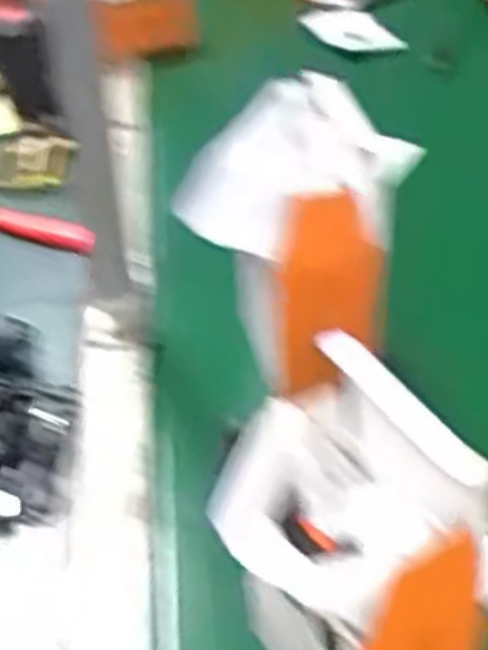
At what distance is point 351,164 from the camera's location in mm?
607

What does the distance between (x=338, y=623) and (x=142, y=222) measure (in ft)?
1.546

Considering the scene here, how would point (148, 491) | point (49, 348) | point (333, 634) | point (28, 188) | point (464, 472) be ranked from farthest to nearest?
point (28, 188) → point (49, 348) → point (148, 491) → point (333, 634) → point (464, 472)

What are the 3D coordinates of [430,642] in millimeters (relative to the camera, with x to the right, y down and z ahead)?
(73, 124, 396)

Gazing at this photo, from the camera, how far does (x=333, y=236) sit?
57.6cm

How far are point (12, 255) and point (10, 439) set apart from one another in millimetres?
222

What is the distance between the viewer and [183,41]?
1.075m

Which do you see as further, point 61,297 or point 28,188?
point 28,188

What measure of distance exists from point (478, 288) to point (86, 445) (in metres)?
0.422

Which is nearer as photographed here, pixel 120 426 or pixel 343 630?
pixel 343 630

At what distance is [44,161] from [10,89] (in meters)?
0.105

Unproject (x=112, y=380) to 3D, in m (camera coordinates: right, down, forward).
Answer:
(-0.086, 0.036, 0.671)

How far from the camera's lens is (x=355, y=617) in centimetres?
39.3

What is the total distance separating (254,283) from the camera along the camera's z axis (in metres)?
0.641

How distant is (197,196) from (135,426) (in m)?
0.147

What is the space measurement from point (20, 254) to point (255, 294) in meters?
0.233

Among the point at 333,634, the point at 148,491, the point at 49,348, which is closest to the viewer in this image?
the point at 333,634

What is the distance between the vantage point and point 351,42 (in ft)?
3.498

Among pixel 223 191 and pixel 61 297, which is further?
pixel 61 297

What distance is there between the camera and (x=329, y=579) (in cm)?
40.0

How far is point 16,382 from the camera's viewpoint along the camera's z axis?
0.652m

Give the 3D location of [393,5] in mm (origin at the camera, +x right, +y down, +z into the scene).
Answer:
(165, -353, 1168)

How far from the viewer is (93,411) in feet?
2.101
